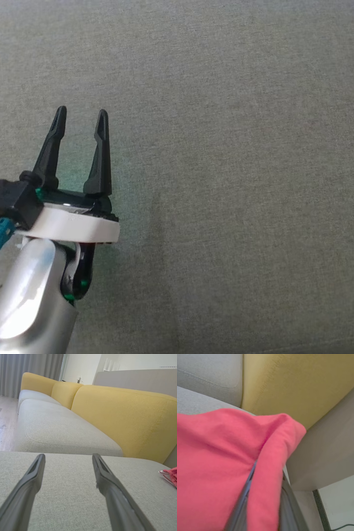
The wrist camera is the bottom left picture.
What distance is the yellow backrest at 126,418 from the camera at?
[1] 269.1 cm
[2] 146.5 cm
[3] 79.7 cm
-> 3
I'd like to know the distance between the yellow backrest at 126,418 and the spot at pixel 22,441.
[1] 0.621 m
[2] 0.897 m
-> 1
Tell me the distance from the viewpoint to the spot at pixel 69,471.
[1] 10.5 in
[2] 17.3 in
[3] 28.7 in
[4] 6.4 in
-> 1
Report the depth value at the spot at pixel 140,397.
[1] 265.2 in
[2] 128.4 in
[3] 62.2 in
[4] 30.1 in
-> 4
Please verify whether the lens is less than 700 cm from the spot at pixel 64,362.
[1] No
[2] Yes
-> 2
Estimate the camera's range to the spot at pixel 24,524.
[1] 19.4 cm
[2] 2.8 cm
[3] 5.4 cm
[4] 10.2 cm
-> 3
